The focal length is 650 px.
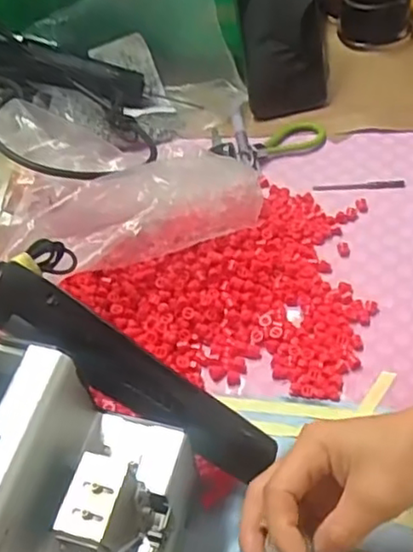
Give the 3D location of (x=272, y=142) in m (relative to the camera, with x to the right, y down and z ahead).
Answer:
(0.066, -0.132, 0.664)

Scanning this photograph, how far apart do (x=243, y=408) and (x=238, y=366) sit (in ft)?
0.118

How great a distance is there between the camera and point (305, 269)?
1.746 ft

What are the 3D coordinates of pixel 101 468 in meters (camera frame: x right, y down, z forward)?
(-0.055, 0.102, 0.337)

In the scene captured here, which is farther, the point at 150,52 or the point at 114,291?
the point at 150,52

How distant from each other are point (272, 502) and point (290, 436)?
4.91 inches

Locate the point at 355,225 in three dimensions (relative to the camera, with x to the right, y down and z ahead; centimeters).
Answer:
(12.8, -4.3, 56.7)

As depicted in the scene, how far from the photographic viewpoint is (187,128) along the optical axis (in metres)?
0.705

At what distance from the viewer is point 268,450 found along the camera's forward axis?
1.309 ft

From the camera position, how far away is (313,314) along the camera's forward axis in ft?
1.650

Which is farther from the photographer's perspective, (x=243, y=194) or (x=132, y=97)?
(x=132, y=97)

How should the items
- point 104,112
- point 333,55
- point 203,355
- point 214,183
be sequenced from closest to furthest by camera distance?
point 203,355
point 214,183
point 104,112
point 333,55

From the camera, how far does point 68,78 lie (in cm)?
69.2

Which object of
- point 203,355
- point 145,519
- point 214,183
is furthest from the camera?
point 214,183

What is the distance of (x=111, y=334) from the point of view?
38.4 cm

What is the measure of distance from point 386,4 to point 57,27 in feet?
1.194

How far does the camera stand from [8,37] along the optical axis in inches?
27.30

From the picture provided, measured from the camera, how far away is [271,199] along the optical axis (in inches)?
23.73

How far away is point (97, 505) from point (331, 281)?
28.6cm

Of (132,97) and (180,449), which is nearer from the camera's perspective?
(180,449)

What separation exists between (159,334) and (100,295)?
6.5 centimetres

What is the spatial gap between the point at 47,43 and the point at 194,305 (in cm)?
40.4

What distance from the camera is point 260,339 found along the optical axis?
0.494m
